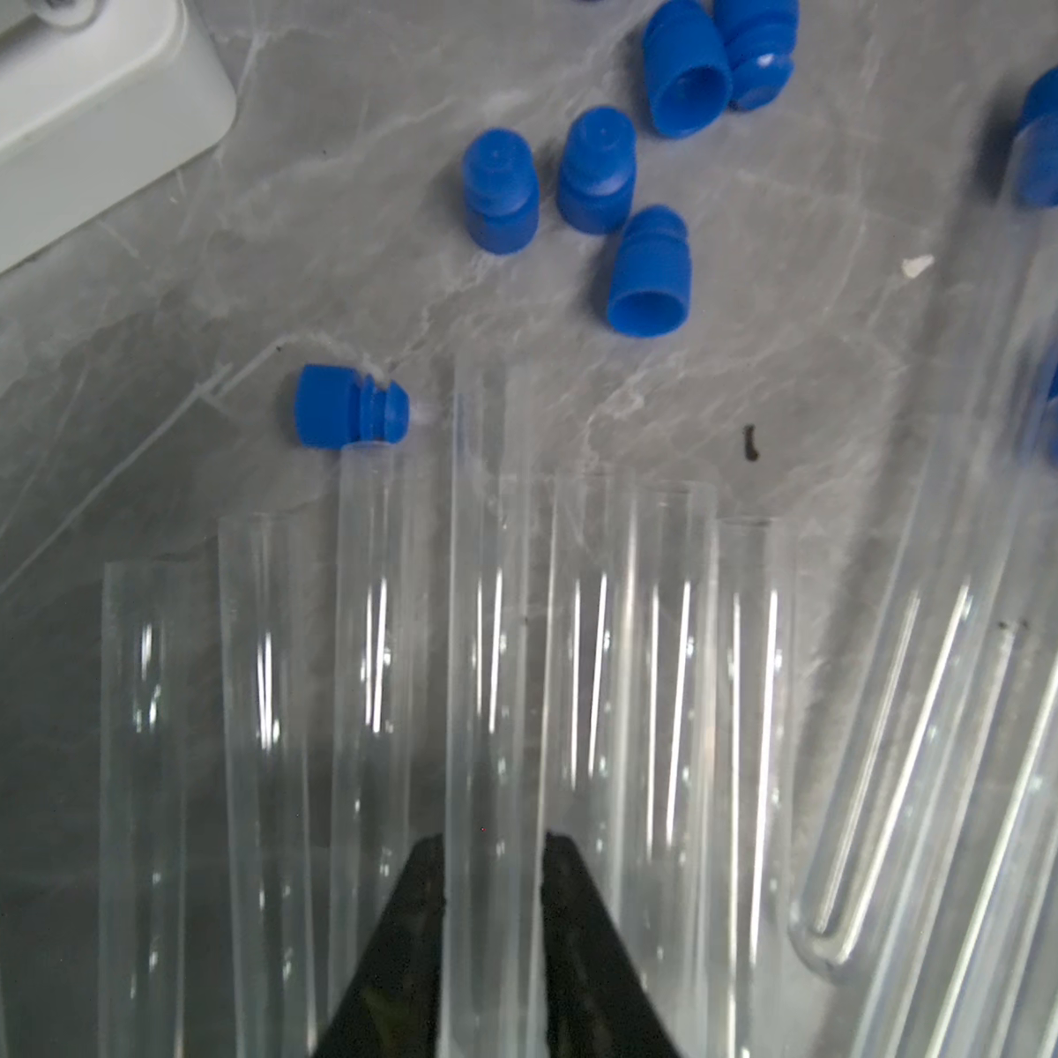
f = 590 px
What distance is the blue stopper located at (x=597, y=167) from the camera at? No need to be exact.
Roughly 11 centimetres.
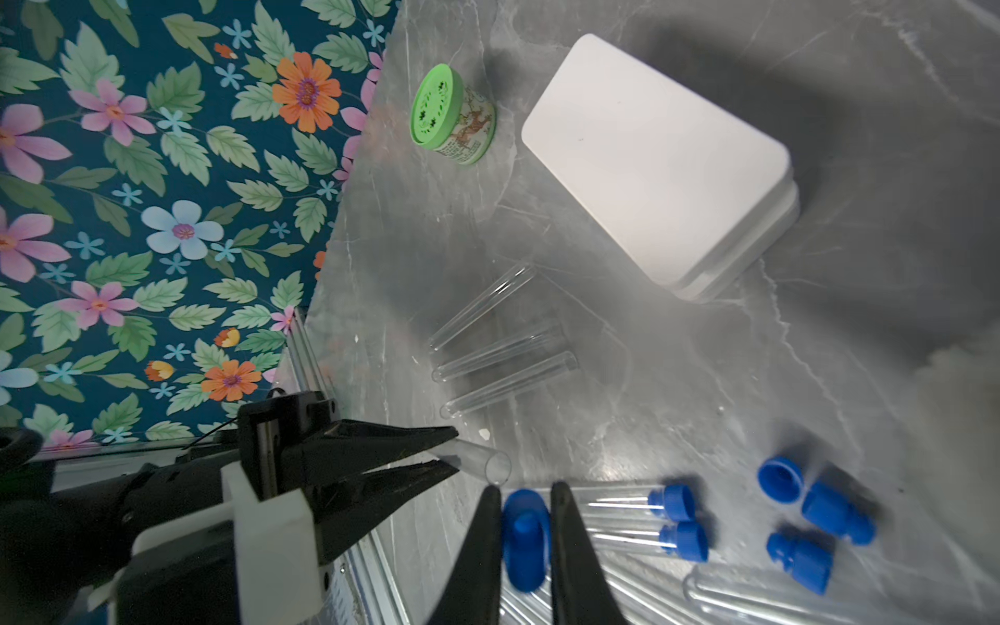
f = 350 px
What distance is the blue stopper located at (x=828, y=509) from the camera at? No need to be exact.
Roughly 14 centimetres.
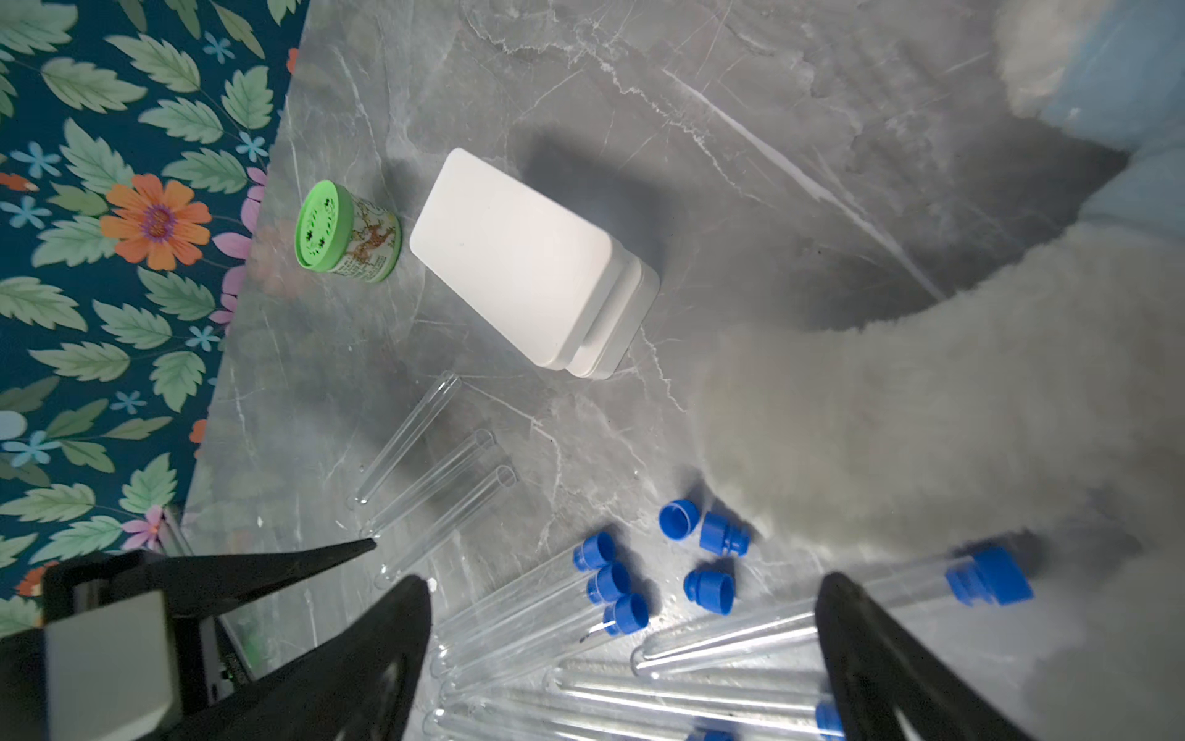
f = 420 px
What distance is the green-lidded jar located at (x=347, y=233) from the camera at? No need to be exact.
Roughly 32 centimetres.
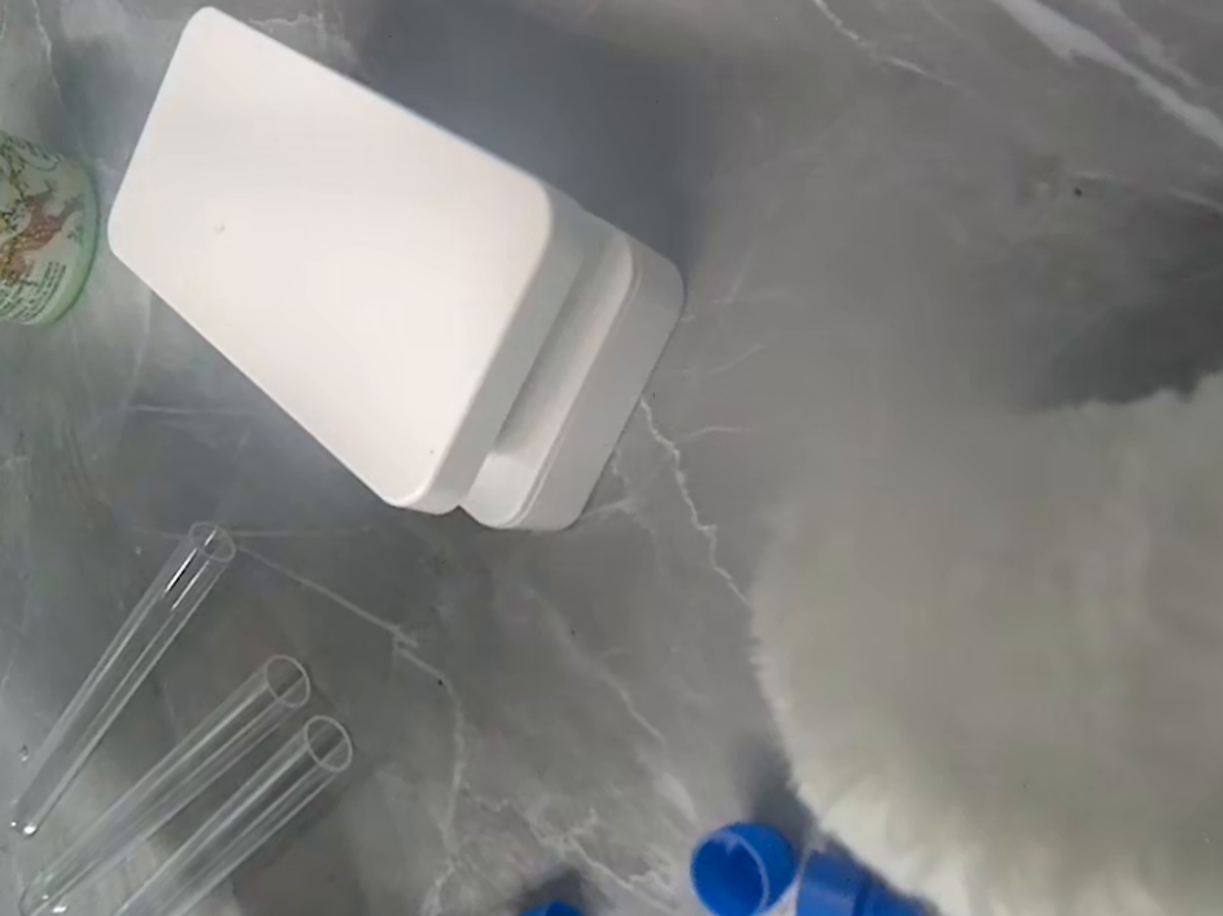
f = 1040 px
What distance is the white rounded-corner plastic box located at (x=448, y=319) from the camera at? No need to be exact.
Roughly 20 centimetres.
